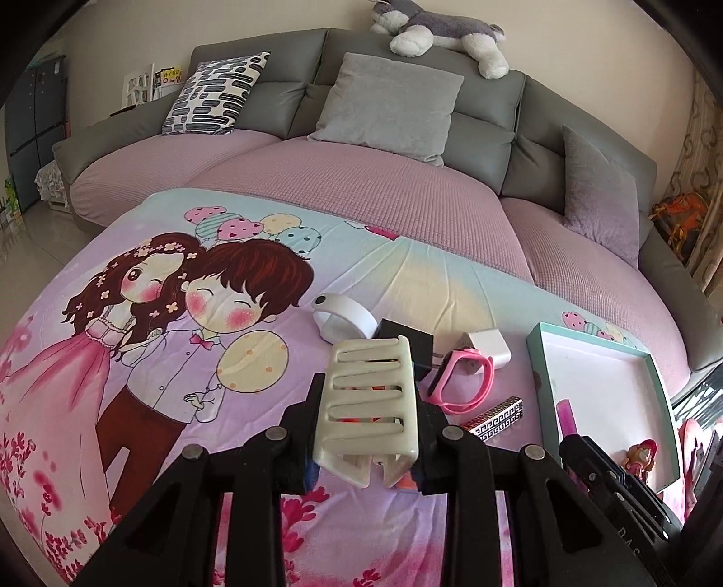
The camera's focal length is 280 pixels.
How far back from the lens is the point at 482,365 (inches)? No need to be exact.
9 in
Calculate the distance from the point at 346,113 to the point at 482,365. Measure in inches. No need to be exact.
30 in
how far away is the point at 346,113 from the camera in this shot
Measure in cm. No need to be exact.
65 cm
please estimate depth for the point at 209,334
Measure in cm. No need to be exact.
24 cm
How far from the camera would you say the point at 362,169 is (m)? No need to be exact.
0.56 m
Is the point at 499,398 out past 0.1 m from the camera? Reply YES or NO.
YES
